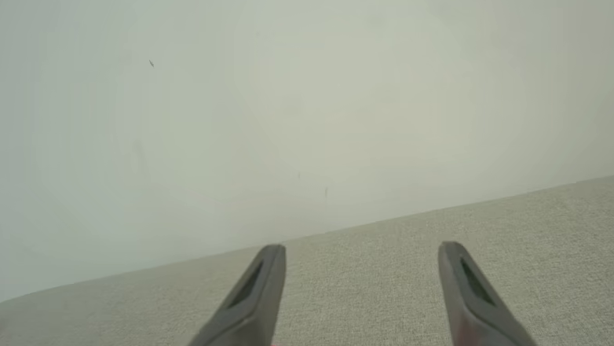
Of the two, the point at <34, 174> and the point at <531, 182>, the one nearest the camera is the point at <531, 182>.
The camera is separated from the point at <370, 46> by five hundred forty-six millimetres.
Of the point at <30, 163> and the point at <418, 75>, the camera is farther from the point at <30, 163>.
From the viewpoint of this photo, the point at <332, 187> is six hundred fourteen millimetres away.
The vector from the point at <30, 163> to the point at <418, 75> has a length of six hundred forty-nine millimetres.
The z-distance from the camera to the point at <113, 183> is six hundred ninety-eight millimetres.
